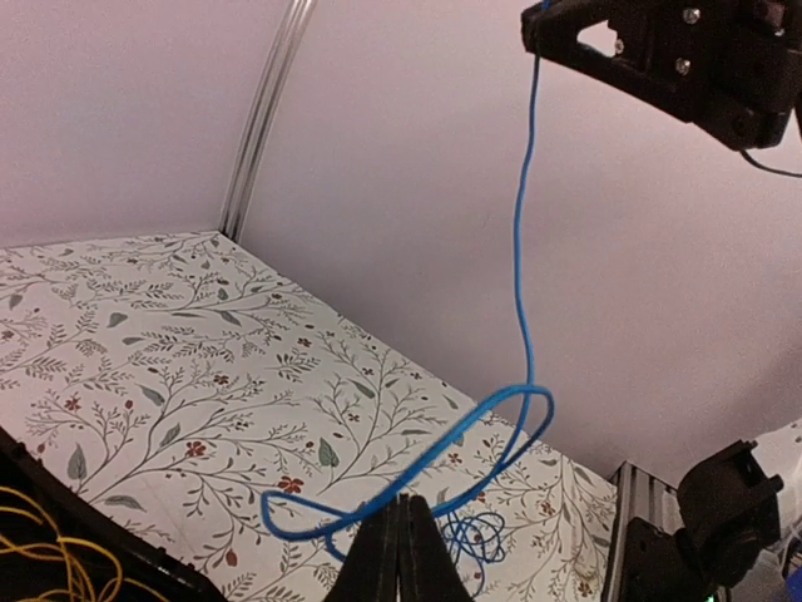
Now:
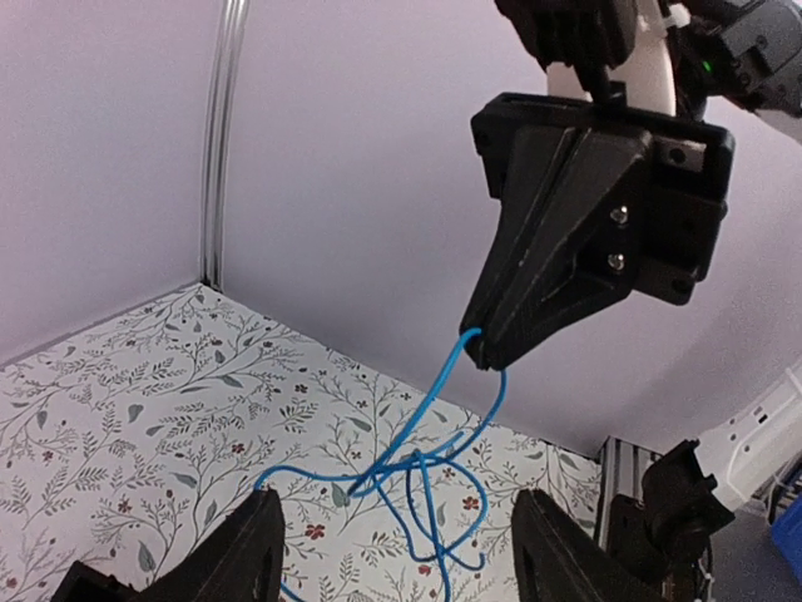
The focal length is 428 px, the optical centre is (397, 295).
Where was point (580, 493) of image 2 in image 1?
[595, 509]
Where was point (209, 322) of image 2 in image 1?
[219, 264]
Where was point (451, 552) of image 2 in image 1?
[452, 539]
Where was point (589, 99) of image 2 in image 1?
out of view
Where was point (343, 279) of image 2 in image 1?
[370, 248]
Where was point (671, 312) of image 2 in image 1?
[709, 328]
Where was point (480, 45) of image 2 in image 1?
hidden
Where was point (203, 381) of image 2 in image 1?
[199, 311]
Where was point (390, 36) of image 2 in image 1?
[464, 15]
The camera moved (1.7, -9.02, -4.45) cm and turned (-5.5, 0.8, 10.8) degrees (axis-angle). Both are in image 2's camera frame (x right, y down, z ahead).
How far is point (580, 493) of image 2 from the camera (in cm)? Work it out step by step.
In image 1: (595, 509)
Lens distortion: too large to triangulate
Estimated depth ≈ 43.3 cm
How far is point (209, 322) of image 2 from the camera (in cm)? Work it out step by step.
In image 1: (219, 264)
Lens distortion: too large to triangulate
Estimated depth ≈ 60.3 cm
